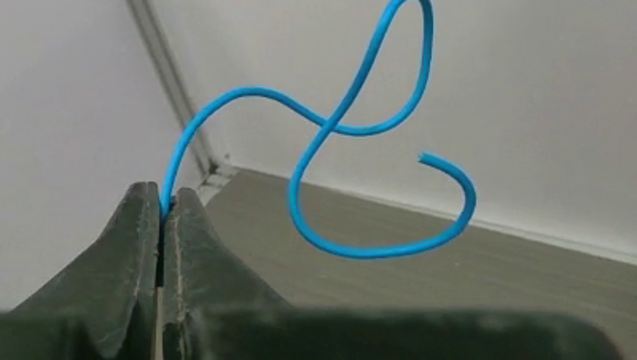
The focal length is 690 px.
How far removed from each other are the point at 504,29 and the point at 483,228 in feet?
0.987

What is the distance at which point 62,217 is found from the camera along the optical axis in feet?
3.388

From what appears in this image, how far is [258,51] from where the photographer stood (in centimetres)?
102.1

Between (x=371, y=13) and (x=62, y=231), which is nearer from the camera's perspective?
(x=371, y=13)

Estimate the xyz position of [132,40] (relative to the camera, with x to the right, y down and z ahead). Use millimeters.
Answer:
(-301, -227, 1079)

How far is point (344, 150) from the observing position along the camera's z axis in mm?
1066

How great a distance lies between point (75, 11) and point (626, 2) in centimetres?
70.5

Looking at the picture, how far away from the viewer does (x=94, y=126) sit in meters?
1.050

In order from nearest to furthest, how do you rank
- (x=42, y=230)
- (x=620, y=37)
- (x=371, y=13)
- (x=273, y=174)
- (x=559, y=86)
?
(x=620, y=37) < (x=559, y=86) < (x=371, y=13) < (x=42, y=230) < (x=273, y=174)

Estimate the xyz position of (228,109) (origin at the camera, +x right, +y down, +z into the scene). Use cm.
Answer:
(-15.3, -11.9, 115.4)

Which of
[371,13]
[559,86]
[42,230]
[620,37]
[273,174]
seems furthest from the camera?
[273,174]

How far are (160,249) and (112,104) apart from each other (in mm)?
1022

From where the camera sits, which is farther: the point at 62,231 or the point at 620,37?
the point at 62,231

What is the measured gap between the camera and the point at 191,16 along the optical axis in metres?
1.047

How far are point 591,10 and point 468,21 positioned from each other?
126 mm

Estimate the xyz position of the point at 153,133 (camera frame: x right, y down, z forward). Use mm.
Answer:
(-284, -80, 1160)

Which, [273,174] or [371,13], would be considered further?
[273,174]

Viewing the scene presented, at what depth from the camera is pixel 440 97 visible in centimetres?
90.8

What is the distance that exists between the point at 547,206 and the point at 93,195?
2.141ft

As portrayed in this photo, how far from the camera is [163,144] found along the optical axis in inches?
46.52

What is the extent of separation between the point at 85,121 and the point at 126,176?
13.4 cm

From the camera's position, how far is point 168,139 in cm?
118.9

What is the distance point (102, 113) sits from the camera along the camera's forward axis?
41.64 inches
